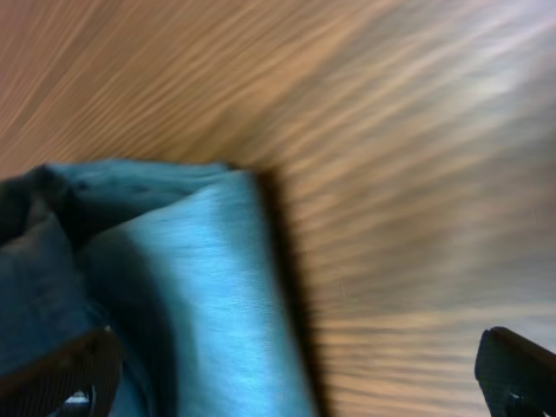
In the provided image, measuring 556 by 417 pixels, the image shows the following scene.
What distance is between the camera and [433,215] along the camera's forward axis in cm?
14.5

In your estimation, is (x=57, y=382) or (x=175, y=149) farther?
(x=175, y=149)

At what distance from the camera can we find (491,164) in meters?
0.128

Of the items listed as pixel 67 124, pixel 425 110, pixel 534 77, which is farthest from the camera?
pixel 67 124

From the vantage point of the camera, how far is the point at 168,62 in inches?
8.21

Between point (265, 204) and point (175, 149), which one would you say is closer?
point (265, 204)

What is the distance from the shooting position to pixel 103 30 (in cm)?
23.4

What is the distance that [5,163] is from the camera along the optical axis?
37.5 centimetres

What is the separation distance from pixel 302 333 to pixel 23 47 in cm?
29.3

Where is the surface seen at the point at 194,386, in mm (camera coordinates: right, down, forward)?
(-47, 101, 219)

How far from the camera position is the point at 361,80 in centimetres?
14.8

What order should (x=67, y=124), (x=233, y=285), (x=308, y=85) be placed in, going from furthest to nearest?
(x=67, y=124) → (x=233, y=285) → (x=308, y=85)

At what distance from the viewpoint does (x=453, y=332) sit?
153 mm

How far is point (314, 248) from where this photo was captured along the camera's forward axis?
0.184 metres

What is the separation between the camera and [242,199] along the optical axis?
0.181 m

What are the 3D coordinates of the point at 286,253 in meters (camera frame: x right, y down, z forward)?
(0.005, 0.023, 0.196)

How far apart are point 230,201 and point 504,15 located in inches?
5.00

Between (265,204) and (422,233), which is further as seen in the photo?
(265,204)

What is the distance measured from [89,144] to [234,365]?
0.185m

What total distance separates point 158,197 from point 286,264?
0.265 ft

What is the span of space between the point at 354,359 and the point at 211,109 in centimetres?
14.6

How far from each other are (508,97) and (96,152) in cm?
25.5

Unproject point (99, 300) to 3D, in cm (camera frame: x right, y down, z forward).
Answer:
(-10.9, 5.7, 24.2)
